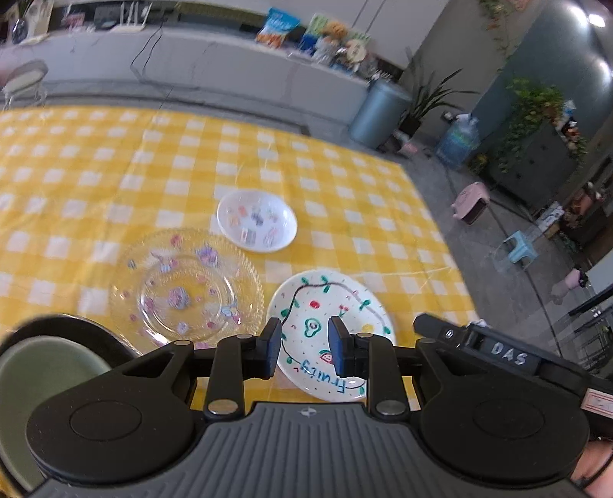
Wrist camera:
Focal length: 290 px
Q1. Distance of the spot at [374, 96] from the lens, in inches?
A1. Maybe 54.0 inches.

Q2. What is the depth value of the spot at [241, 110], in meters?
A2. About 1.286 meters.

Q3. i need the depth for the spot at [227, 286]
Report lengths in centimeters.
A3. Approximately 26.8 centimeters.

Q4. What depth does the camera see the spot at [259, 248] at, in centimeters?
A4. Estimated at 30.9 centimeters.

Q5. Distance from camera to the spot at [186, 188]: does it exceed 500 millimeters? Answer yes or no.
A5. no

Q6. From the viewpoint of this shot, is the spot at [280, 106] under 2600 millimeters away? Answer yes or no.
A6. yes

